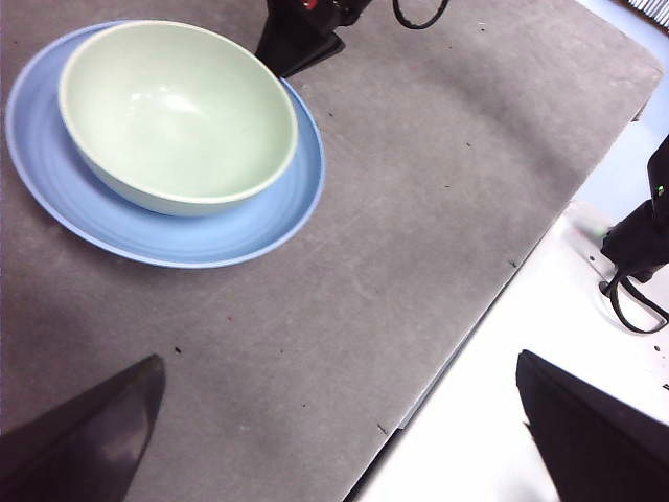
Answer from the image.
Could you estimate how far the spot at (312, 245) is from the camera (centimetres)?
41.6
Determine whether the spot at (174, 445) is positioned farther from the camera than the plate located at (208, 235).
No.
Calculate the distance from the bowl located at (172, 105) to the spot at (385, 386). Report lengths in centimetres.
28.2
Hey, which is nearer the camera, the spot at (145, 429) or the spot at (385, 386)?
spot at (145, 429)
How far does the bowl located at (172, 105) lie from the point of view of this shot (centimetres)?
38.7
